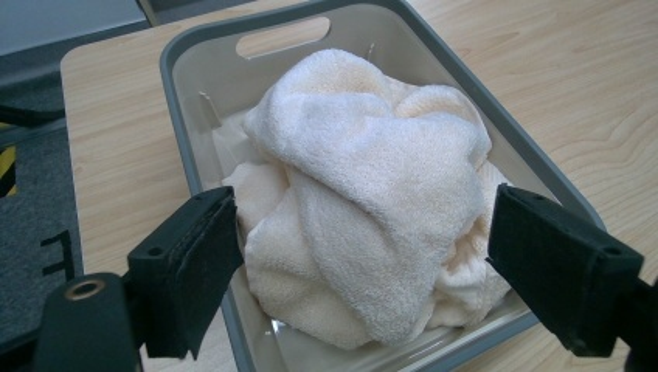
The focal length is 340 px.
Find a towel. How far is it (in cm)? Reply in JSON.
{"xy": [373, 155], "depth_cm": 16.0}
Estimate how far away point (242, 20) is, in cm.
25.6
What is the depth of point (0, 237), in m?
0.875
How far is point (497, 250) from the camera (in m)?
0.094
